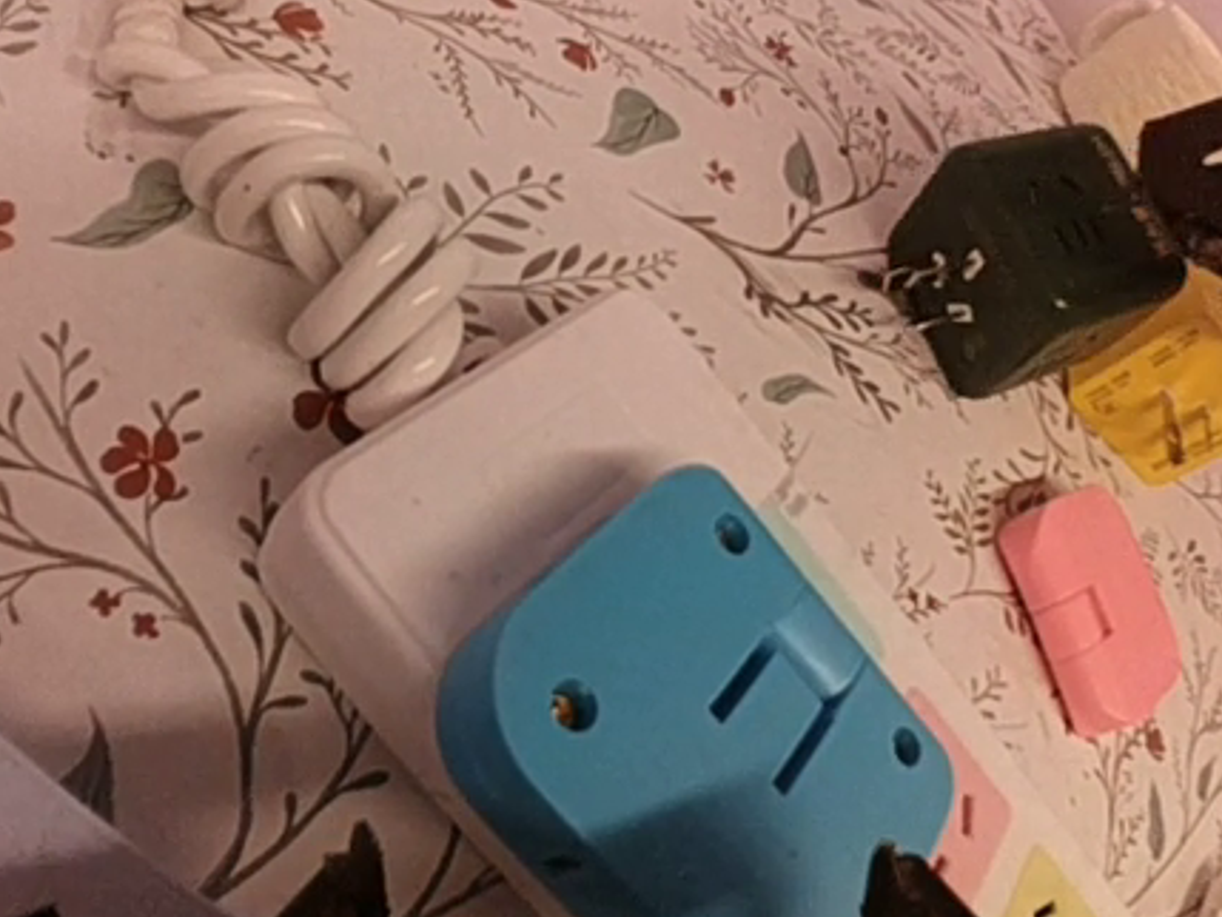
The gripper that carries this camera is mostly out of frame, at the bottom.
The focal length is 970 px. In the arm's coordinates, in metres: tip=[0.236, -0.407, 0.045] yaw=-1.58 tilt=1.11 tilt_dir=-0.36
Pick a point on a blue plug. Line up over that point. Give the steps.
Blue plug: pixel (685, 778)
Going straight down, the gripper lands at: (617, 902)
Gap right in the picture ≈ 0.008 m
Gap up in the picture ≈ 0.014 m
Picture right, in the arm's axes = (cos(yaw), sin(yaw)) = (cos(-1.58), sin(-1.58)) = (-0.009, -1.000)
Picture up, in the arm's axes = (-sin(yaw), cos(yaw)) = (1.000, -0.009)
Move = gap right × picture right + gap up × picture up = 0.008 × (-0.009, -1.000) + 0.014 × (1.000, -0.009) = (0.014, -0.008) m
Target = tip + move = (0.236, -0.407) + (0.014, -0.008) = (0.250, -0.415) m
Length of the move = √(0.014² + (-0.008)²) = 0.016 m
Already lined up (within 0.02 m)? 0.016 < 0.02, so yes
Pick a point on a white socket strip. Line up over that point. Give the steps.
White socket strip: pixel (545, 428)
Going straight down, the gripper lands at: (617, 902)
Gap right in the picture ≈ -0.002 m
Gap up in the picture ≈ 0.066 m
Picture right, in the arm's axes = (cos(yaw), sin(yaw)) = (cos(-1.58), sin(-1.58)) = (-0.009, -1.000)
Picture up, in the arm's axes = (-sin(yaw), cos(yaw)) = (1.000, -0.009)
Move = gap right × picture right + gap up × picture up = -0.002 × (-0.009, -1.000) + 0.066 × (1.000, -0.009) = (0.066, 0.001) m
Target = tip + move = (0.236, -0.407) + (0.066, 0.001) = (0.302, -0.406) m
Length of the move = √(0.066² + 0.001²) = 0.066 m
Already lined up (within 0.02 m)? 0.066 ≥ 0.02, so no
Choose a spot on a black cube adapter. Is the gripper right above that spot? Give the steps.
Black cube adapter: pixel (1043, 257)
Going straight down, the gripper lands at: (617, 902)
Gap right in the picture ≈ 0.135 m
Gap up in the picture ≈ 0.154 m
Picture right, in the arm's axes = (cos(yaw), sin(yaw)) = (cos(-1.58), sin(-1.58)) = (-0.009, -1.000)
Picture up, in the arm's axes = (-sin(yaw), cos(yaw)) = (1.000, -0.009)
Move = gap right × picture right + gap up × picture up = 0.135 × (-0.009, -1.000) + 0.154 × (1.000, -0.009) = (0.153, -0.136) m
Target = tip + move = (0.236, -0.407) + (0.153, -0.136) = (0.389, -0.543) m
Length of the move = √(0.153² + (-0.136)²) = 0.205 m
Lined up (within 0.02 m)? 0.205 ≥ 0.02, so no
